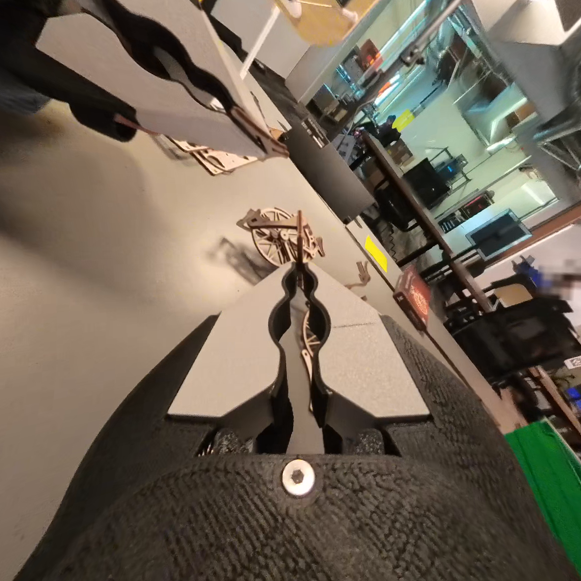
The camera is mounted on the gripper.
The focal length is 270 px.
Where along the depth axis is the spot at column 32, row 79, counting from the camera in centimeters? 12.0
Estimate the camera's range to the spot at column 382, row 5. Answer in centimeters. 393.3
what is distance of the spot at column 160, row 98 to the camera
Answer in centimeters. 13.1
